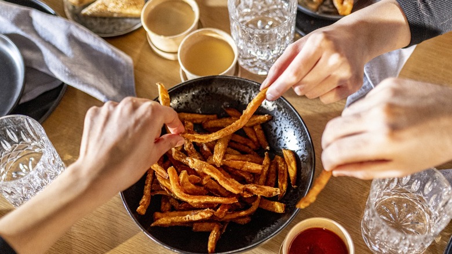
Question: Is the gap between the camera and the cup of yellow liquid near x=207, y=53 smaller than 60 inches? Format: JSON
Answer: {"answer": true}

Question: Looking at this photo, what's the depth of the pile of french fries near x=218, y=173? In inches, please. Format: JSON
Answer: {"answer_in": 27.5}

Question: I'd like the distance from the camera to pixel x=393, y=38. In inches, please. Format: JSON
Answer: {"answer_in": 28.7}

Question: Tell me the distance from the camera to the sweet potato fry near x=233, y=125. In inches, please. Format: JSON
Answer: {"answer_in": 28.0}

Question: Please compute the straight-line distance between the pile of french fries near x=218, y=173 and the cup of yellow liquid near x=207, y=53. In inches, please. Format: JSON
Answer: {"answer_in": 7.3}

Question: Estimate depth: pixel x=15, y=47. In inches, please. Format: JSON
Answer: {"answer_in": 32.1}

